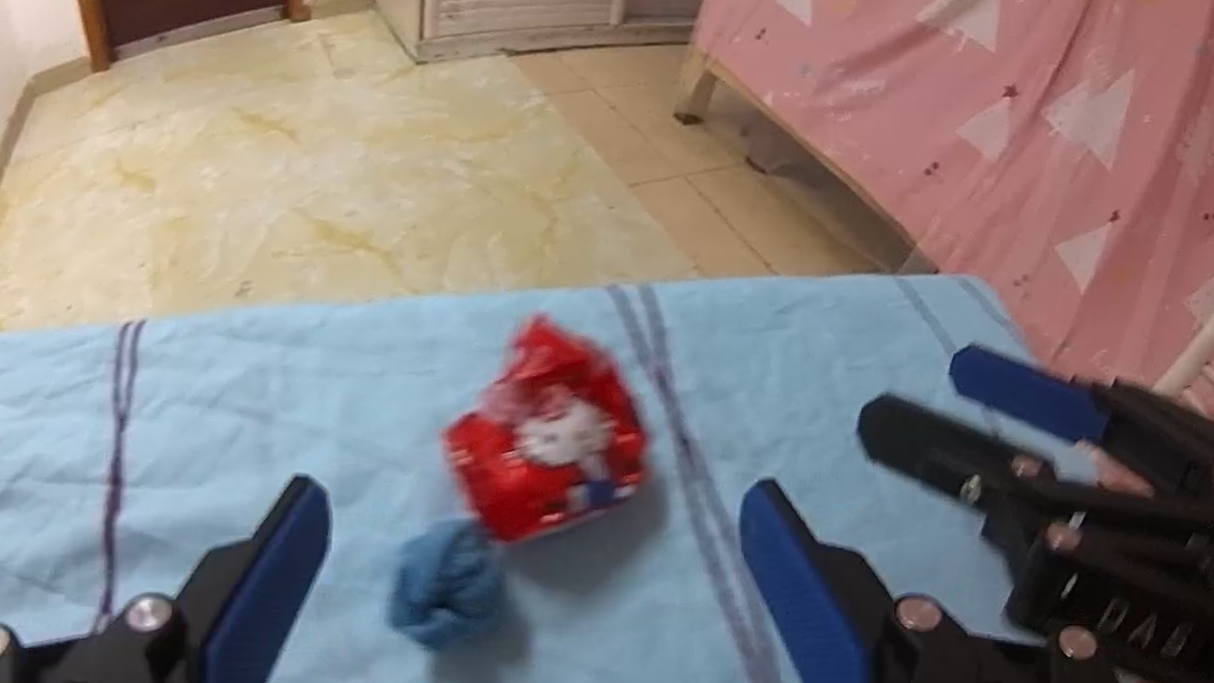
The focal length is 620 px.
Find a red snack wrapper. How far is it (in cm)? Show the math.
Position in the image: (554, 441)
Endpoints: (508, 362), (581, 518)
Size in pixels = √((581 − 508)² + (518 − 362)²) = 172 px
True size ≈ 5.3 cm
Depth = focal length × true size ÷ size in pixels = 620 × 5.3 ÷ 172 = 19.1 cm
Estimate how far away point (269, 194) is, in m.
1.421
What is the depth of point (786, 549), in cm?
9.3
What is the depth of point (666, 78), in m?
2.049
